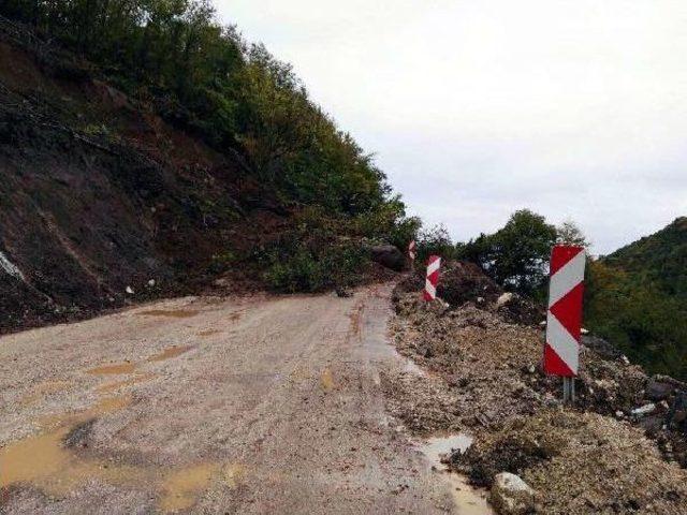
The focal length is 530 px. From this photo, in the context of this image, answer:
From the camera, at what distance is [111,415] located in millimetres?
4547

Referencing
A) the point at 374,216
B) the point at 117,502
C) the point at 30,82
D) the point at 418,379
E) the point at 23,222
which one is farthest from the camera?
the point at 374,216

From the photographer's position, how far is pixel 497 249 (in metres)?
20.3

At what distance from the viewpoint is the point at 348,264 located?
15602 millimetres

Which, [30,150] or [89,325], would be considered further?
[30,150]

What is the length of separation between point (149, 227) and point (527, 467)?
13.2 meters

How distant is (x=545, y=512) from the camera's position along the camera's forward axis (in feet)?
9.91

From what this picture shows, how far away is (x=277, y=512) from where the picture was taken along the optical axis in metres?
3.07

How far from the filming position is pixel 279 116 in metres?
22.5

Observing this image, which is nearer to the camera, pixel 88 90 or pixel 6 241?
pixel 6 241

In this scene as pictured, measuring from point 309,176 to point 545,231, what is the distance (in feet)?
35.8

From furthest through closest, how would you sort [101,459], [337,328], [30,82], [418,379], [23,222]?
1. [30,82]
2. [23,222]
3. [337,328]
4. [418,379]
5. [101,459]

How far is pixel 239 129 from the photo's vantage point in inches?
938

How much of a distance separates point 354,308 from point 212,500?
330 inches

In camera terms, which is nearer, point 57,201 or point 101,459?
point 101,459

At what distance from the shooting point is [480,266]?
2023 cm

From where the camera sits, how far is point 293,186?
80.8 feet

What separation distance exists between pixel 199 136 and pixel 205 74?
3.70m

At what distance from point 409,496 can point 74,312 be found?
847 centimetres

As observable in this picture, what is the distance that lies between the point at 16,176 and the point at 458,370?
10.6m

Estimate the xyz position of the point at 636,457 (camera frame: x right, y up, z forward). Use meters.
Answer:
(2.00, -1.37, 3.64)

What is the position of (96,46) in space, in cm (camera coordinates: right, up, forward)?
(-959, 818, 2066)

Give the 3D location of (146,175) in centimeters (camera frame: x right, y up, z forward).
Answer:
(-591, 246, 1598)
